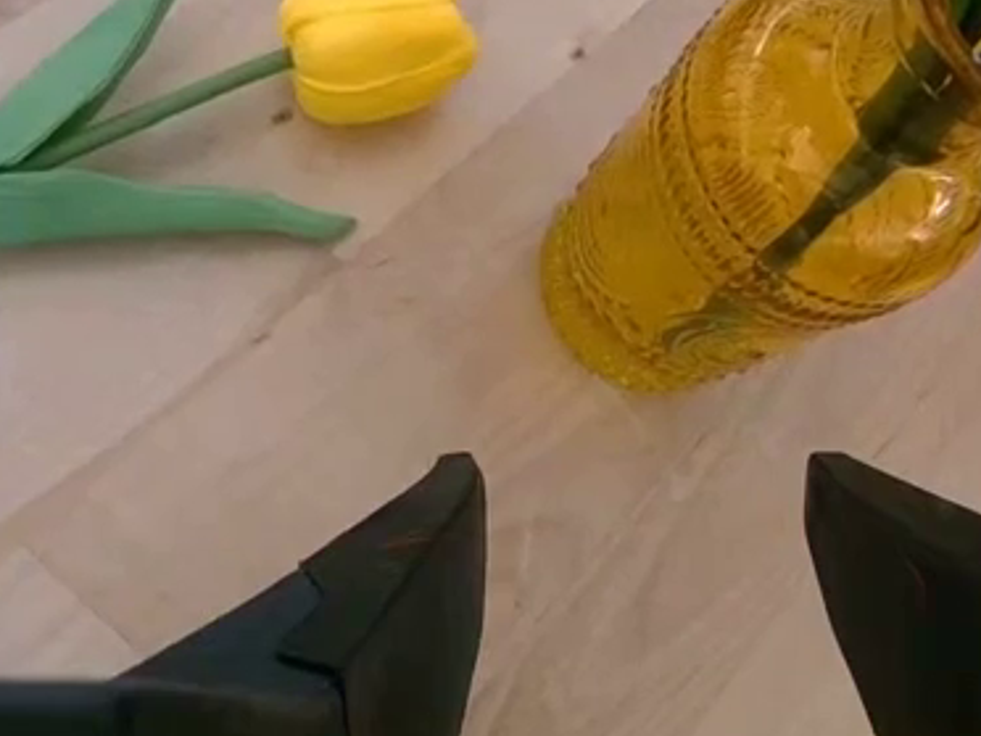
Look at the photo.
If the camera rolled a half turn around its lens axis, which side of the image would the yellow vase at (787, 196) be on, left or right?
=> left
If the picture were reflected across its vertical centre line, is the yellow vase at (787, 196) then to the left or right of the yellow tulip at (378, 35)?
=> left
